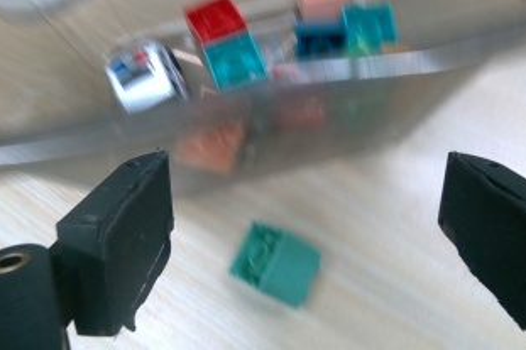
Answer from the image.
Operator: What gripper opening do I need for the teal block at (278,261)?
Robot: 4.1 centimeters
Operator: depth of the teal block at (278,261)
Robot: 17.8 centimeters
